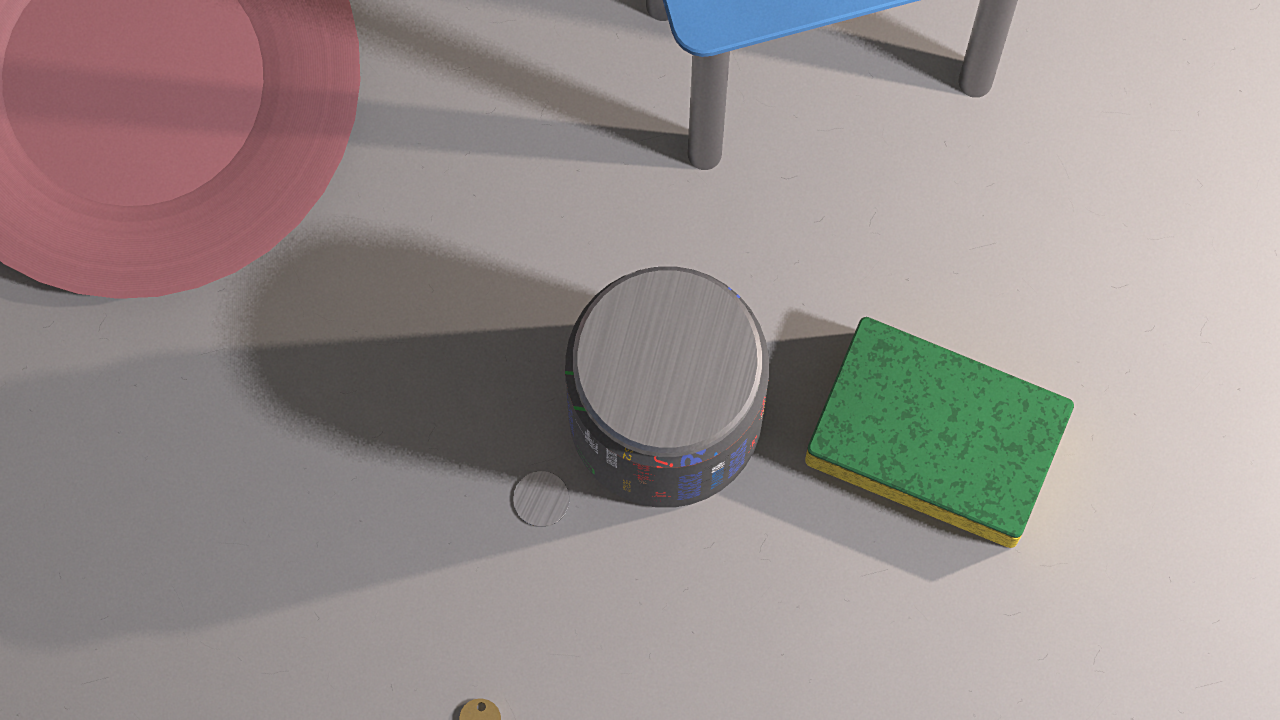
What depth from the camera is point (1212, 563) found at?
2384 mm

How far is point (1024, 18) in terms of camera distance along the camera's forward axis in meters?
2.425

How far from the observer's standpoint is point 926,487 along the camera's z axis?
235.0cm

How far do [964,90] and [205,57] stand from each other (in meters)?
0.338

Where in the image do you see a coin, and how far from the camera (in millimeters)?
[541, 499], 2387 millimeters

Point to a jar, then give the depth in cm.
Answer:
(666, 386), 224.9 cm

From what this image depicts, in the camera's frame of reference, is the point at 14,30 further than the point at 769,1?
Yes

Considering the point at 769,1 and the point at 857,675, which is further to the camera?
the point at 857,675

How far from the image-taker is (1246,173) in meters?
2.413

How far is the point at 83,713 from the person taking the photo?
2.373 metres

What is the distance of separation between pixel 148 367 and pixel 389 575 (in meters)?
0.141

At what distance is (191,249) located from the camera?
7.856ft

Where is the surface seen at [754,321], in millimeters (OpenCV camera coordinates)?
(48, -16, 2273)

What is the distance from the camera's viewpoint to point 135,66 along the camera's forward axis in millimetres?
2417

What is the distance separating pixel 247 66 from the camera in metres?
2.417

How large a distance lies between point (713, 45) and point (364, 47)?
29.2cm

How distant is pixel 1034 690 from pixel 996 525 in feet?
0.263

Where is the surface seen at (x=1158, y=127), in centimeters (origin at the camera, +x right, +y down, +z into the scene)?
(23.1, -10.3, 241.7)
